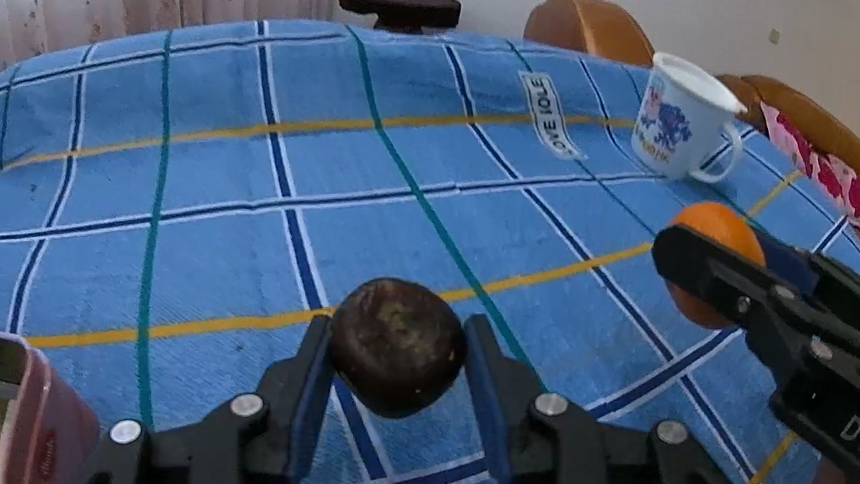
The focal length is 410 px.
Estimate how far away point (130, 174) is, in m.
0.225
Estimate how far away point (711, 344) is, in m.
0.175
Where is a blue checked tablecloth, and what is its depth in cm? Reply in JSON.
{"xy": [343, 180], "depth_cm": 24.8}
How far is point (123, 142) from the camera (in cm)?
24.3
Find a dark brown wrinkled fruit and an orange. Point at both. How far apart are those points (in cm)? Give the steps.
Dark brown wrinkled fruit: at (397, 345), depth ≈ 10.3 cm
Orange: at (711, 234), depth ≈ 10.8 cm
Difference across the image ≈ 10.7 cm
Depth difference = 10.8 - 10.3 = 0.5 cm
Total distance = √(difference across the image² + depth difference²) = √(10.7² + 0.5²) = 10.7 cm
